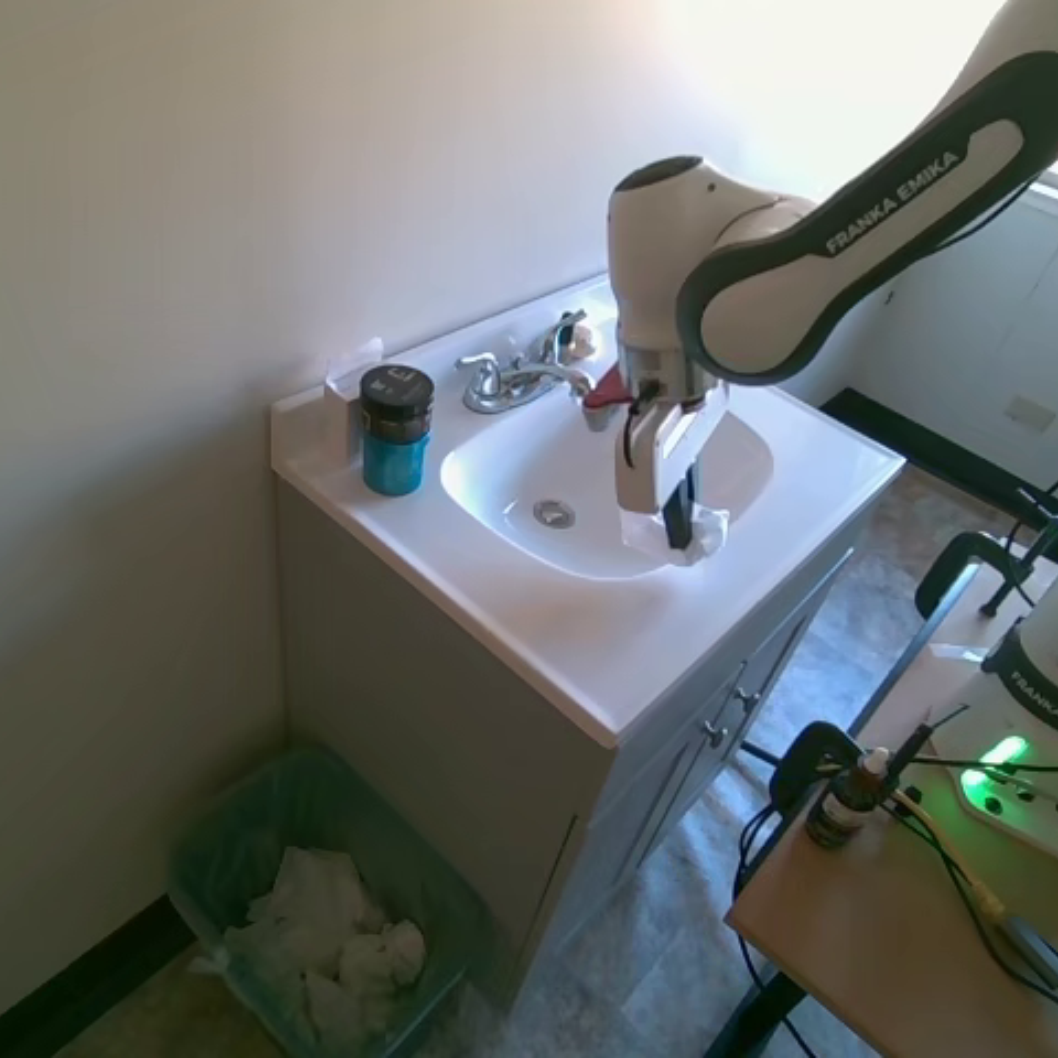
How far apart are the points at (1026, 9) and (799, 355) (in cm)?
21.7
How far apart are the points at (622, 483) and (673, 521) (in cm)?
12.5
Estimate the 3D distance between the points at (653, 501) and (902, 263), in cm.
25.3
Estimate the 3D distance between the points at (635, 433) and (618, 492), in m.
0.05
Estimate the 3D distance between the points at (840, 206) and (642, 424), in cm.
22.2
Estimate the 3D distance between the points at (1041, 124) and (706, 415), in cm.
34.9
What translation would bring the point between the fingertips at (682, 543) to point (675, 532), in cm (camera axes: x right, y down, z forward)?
-1.0, -1.1, -1.7
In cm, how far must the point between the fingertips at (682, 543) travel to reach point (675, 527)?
2.8
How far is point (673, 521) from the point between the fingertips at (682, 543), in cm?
3.7
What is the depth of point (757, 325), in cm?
55.7
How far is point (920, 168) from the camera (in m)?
0.50
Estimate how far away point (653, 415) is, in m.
0.70
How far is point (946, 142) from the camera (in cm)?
48.8
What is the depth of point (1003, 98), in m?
0.47
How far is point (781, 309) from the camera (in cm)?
55.0
